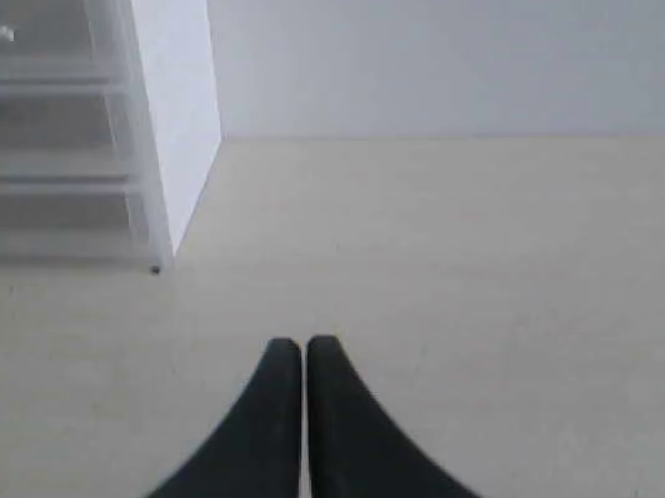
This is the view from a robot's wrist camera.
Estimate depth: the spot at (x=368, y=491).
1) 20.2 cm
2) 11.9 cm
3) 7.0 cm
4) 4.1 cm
3) 7.0 cm
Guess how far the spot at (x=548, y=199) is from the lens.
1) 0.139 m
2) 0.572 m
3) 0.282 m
2) 0.572 m
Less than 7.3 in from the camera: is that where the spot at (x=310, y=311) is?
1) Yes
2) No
2) No
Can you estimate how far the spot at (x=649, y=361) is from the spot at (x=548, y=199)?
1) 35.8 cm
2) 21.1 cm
2) 21.1 cm
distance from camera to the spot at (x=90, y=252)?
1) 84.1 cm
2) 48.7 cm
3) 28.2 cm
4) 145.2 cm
2) 48.7 cm
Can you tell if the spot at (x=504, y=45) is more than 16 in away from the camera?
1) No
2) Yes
2) Yes
